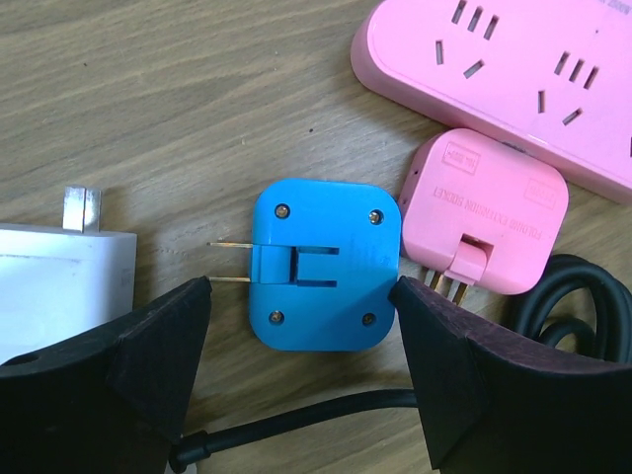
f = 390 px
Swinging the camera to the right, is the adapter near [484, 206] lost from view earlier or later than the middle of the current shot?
Later.

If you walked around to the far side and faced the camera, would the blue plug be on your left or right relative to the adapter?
Right.

